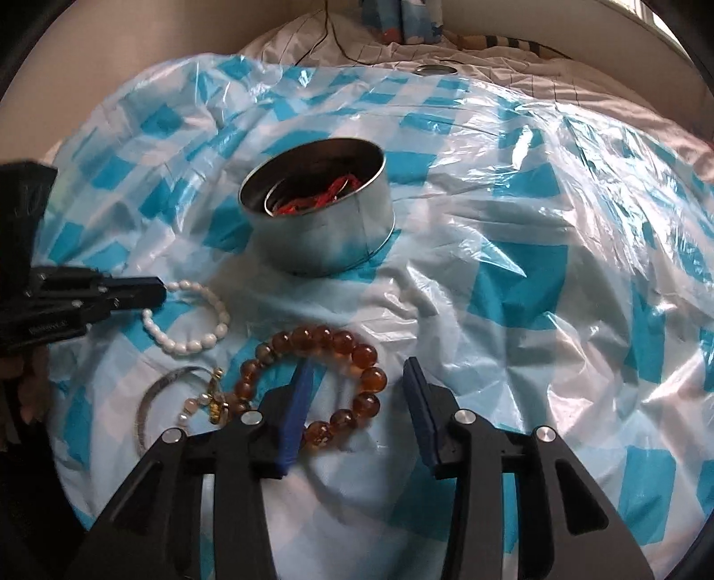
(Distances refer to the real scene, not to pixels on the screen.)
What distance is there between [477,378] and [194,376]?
0.502 ft

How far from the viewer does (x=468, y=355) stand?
12.5cm

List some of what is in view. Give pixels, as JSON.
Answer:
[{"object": "amber bead bracelet", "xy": [321, 387]}]

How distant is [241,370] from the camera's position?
131mm

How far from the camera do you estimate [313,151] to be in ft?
0.629

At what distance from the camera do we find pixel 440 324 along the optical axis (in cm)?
13.3

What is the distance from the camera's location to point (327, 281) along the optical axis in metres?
0.162

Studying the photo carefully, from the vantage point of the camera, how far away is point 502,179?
0.645ft

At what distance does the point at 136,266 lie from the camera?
0.633 feet

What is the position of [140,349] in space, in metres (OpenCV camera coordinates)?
(-0.142, 0.033, 0.135)

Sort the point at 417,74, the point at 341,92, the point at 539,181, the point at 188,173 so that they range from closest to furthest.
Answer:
the point at 539,181
the point at 188,173
the point at 341,92
the point at 417,74

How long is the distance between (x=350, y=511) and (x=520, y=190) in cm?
23.8

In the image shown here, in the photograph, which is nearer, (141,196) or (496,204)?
(496,204)

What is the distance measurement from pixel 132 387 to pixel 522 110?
55.7 centimetres

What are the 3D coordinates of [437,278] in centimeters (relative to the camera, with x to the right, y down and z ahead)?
(4.4, -1.1, 14.6)

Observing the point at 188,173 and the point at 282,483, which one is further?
the point at 188,173

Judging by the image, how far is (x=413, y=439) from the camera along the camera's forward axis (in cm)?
10.2

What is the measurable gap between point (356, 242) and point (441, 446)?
11.9 cm
